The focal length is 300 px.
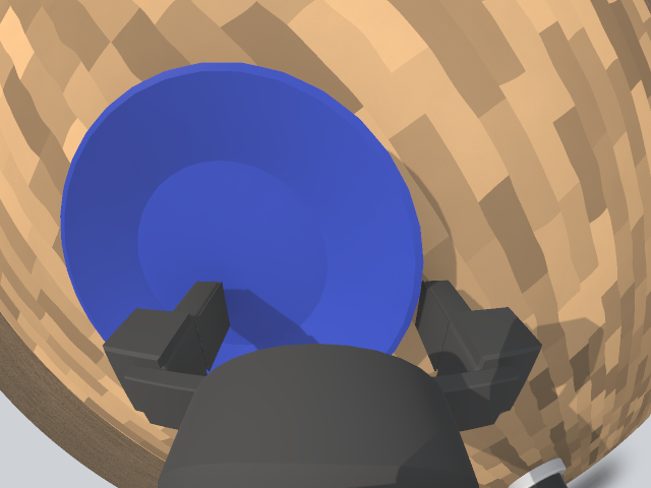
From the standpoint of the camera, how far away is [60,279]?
131mm

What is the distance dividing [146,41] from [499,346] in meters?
0.170

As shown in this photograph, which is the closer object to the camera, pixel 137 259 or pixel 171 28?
pixel 171 28

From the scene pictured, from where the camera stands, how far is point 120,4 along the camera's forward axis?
0.081 metres

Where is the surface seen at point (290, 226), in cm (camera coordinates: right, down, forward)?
(-1.4, -0.7, 11.7)

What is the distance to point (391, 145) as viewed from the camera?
0.109 m

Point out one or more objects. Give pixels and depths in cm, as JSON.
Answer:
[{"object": "plate", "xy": [242, 211], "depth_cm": 11.4}]

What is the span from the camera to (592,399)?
0.189 meters

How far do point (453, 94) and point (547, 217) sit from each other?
7.8 centimetres

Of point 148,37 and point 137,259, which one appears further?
point 137,259

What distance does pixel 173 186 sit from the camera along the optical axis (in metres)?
0.110

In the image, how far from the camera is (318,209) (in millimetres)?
113

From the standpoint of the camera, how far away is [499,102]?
3.99 inches

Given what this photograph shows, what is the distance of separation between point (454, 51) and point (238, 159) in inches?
3.80

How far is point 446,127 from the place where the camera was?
106mm

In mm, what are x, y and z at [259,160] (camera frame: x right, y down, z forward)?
(-24, -31, 105)

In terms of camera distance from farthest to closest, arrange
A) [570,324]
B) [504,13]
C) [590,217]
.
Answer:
[570,324] → [590,217] → [504,13]

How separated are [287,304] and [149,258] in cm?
6.9
